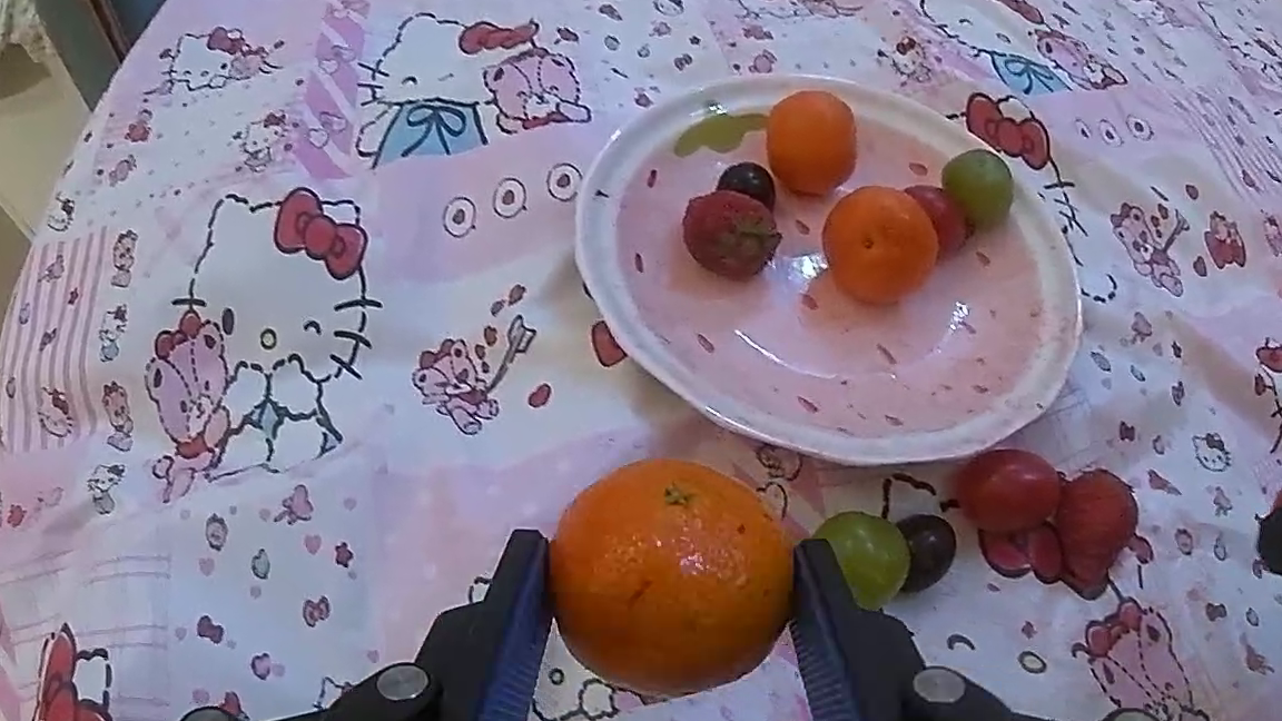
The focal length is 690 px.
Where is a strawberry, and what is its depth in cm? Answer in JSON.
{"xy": [729, 234], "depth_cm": 24.8}
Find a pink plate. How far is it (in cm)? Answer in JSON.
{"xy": [886, 391], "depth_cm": 23.6}
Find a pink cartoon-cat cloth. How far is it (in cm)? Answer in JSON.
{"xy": [328, 333], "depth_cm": 23.5}
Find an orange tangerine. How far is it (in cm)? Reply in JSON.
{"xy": [669, 574], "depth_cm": 10.0}
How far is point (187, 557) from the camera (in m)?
0.168
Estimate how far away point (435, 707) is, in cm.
7.3
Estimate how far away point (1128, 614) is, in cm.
18.4
